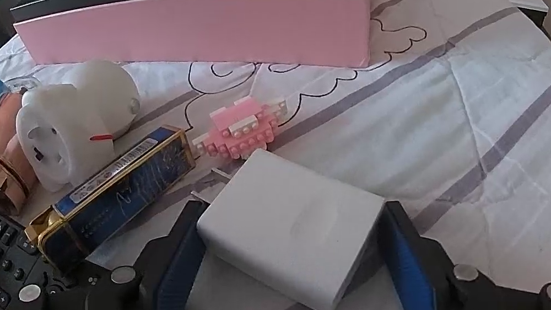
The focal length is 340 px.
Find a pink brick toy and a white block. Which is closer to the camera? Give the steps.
Pink brick toy: pixel (243, 127), depth ~ 13.4 cm
White block: pixel (296, 229), depth ~ 9.9 cm
Comparison: 9.9 < 13.4
Closer to the camera: white block
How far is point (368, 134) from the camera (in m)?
0.145
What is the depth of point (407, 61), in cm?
17.7
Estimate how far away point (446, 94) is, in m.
0.156
